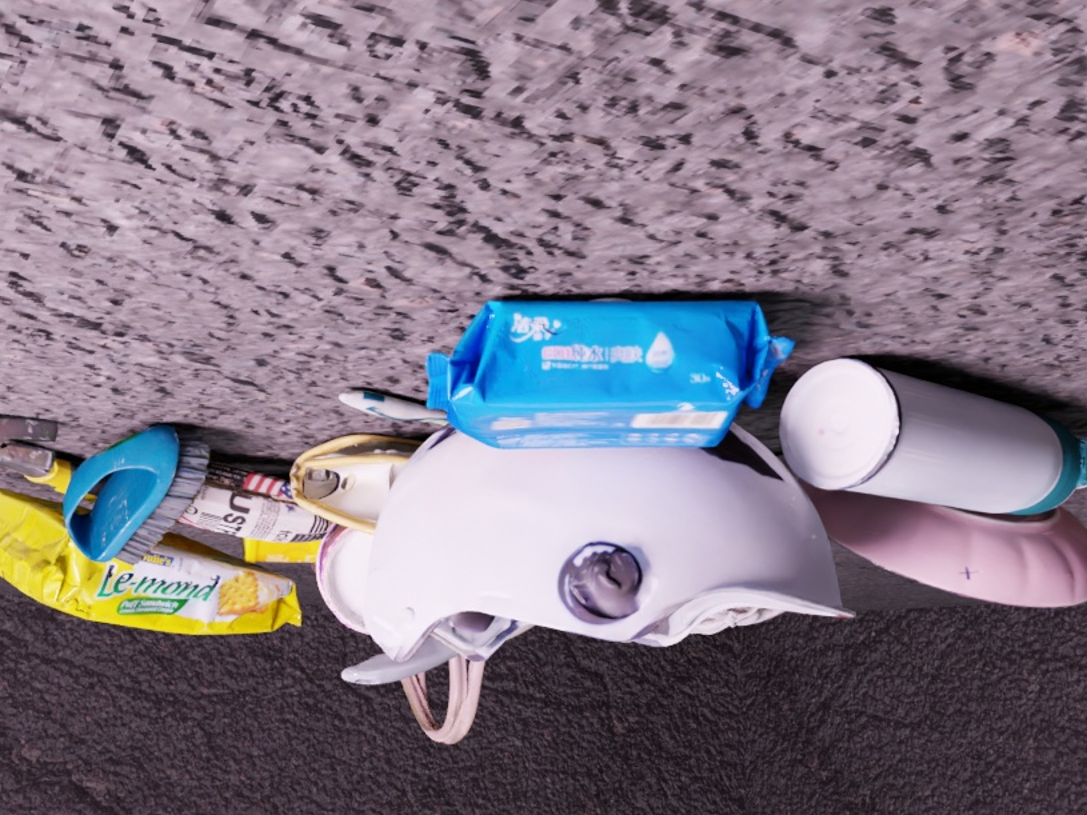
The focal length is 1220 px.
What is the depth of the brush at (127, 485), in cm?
81.8
